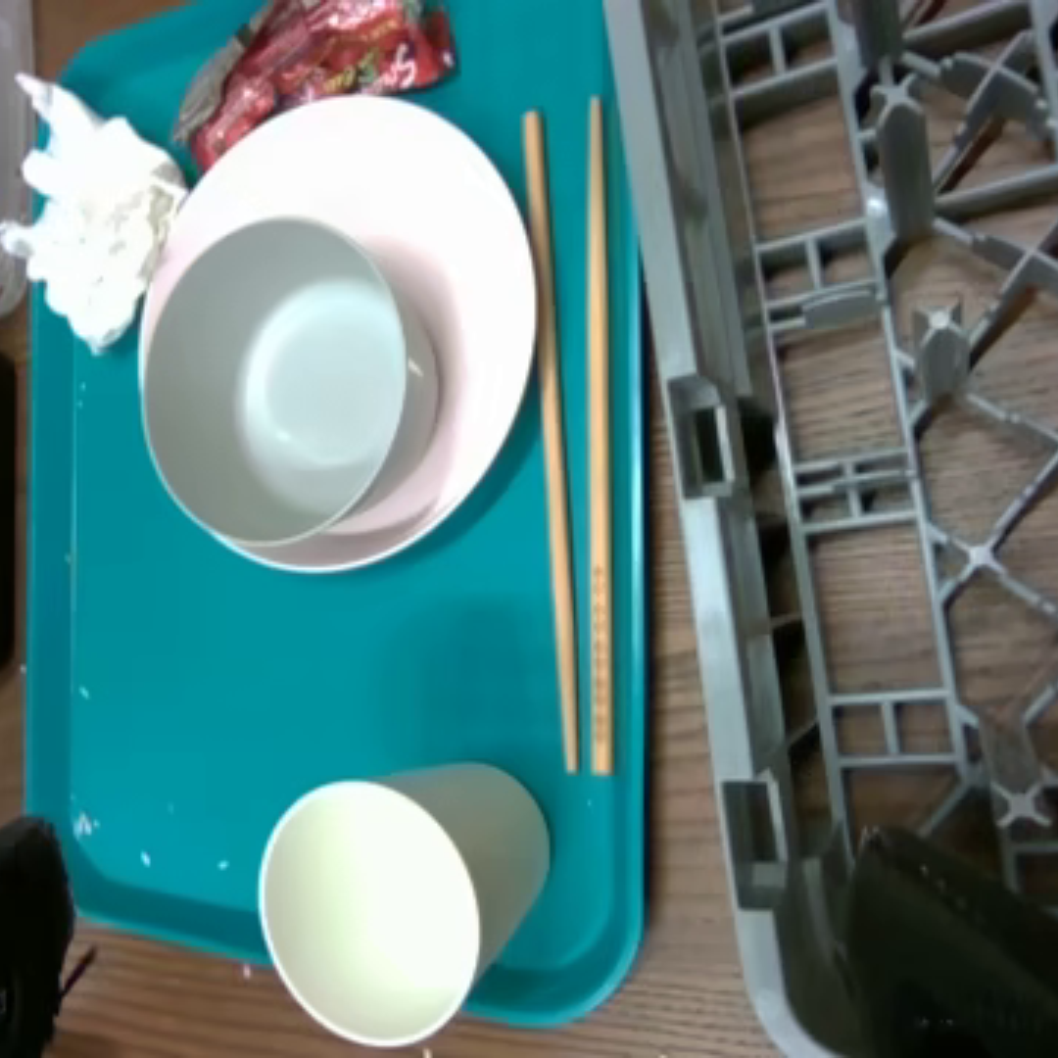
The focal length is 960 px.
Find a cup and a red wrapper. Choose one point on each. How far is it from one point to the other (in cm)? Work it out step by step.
Cup: at (407, 865), depth: about 29.0 cm
Red wrapper: at (315, 48), depth: about 36.9 cm
Difference across the image: about 29.1 cm
Depth difference = 36.9 - 29.0 = 7.9 cm
Distance = sqrt(difference across the image^2 + depth difference^2) = sqrt(29.1^2 + 7.9^2) = 30.2 cm
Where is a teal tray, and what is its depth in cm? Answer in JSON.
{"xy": [236, 686], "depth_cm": 41.2}
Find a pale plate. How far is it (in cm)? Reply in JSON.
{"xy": [360, 163], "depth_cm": 37.5}
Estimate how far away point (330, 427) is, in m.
0.384
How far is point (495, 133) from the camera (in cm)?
36.3
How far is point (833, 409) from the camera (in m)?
0.304
